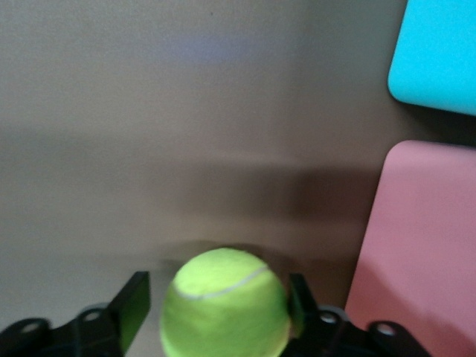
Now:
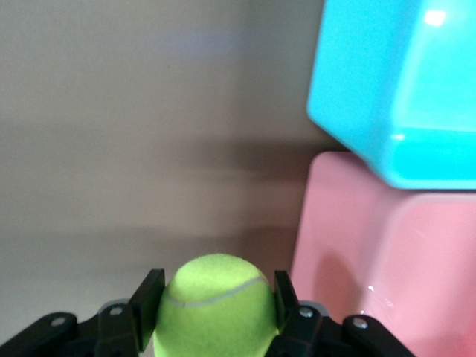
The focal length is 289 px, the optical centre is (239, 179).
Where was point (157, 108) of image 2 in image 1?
[186, 65]
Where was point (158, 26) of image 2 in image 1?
out of view
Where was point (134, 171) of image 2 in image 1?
[153, 144]
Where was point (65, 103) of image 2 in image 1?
[74, 53]
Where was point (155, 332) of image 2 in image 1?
moved
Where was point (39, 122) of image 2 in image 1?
[41, 75]
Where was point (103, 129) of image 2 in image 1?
[118, 88]
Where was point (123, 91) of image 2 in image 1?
[146, 41]
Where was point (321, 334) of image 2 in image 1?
on the gripper
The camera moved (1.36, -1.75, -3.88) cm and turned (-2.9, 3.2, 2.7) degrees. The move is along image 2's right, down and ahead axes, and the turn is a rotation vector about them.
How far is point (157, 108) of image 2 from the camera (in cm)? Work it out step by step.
Match in image 1: (186, 65)
Lens distortion: small
Without the rotation = (186, 65) rotated by (2.9, -3.2, -2.7) degrees = (162, 49)
Parallax in y = 49 − 108 = -59 px
Pixels from centre = 49 − 179 = -130 px
Depth = (focal length × move down − pixels from centre × move ahead) ÷ parallax = (289 × (-1.75) − (-130) × (-3.88)) ÷ (-59) = (-505.75 − 504.4) ÷ (-59) = -1010.15 ÷ (-59) = 17.1 cm
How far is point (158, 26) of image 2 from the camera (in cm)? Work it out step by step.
Match in image 1: out of view, so can't triangulate
Estimated depth ≈ 15.8 cm
